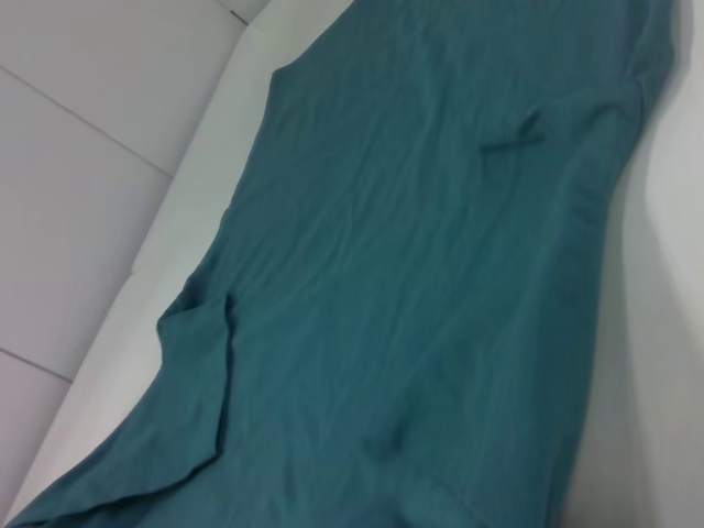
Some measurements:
Between the surface at (x=567, y=190) and the surface at (x=444, y=122), the lens is nearest to the surface at (x=567, y=190).
The depth of the surface at (x=254, y=300) exceeds that of the surface at (x=627, y=153) by 237mm.
From the look of it, the surface at (x=262, y=275) is 567mm from the camera.
The surface at (x=160, y=18) has a depth from the camera of 1226mm.
The surface at (x=466, y=166) sits 400mm from the camera.
The distance from the surface at (x=262, y=275) to the surface at (x=160, y=18) is 851mm.
